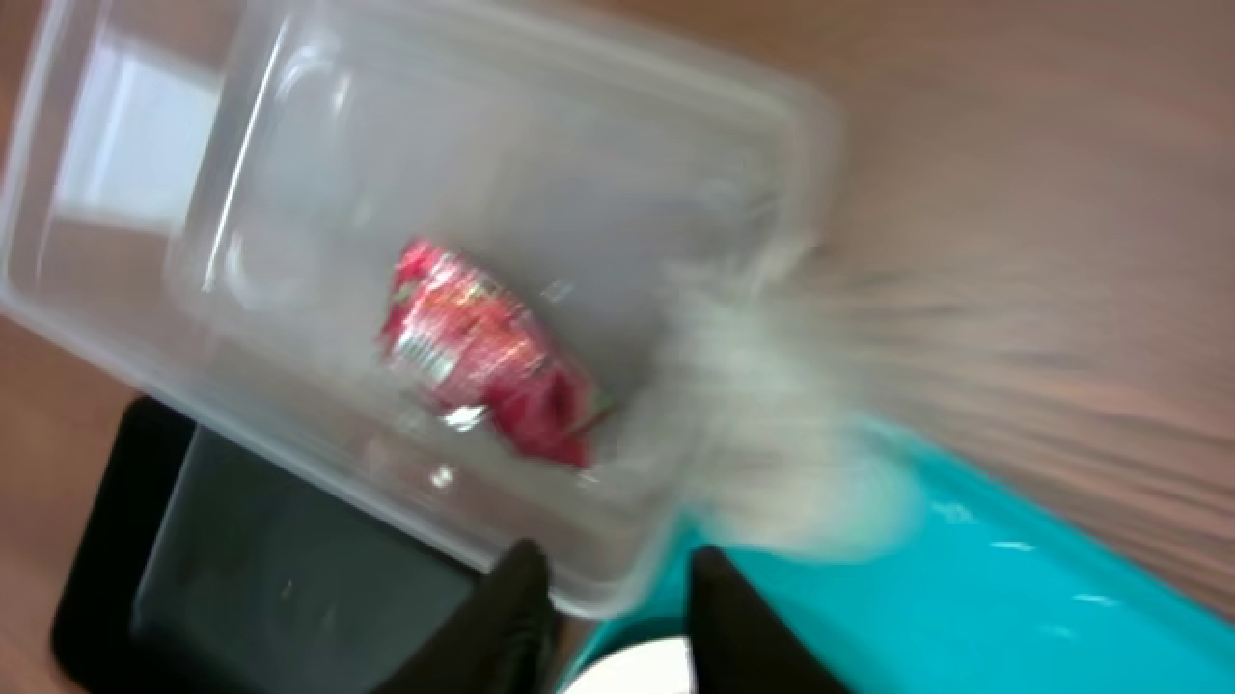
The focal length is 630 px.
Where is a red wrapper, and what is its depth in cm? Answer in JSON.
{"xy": [469, 349], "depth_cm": 30.6}
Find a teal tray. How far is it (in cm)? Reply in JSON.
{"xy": [1000, 608], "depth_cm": 27.2}
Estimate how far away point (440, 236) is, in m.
0.33
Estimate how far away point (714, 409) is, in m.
0.30
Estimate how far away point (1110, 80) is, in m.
0.26
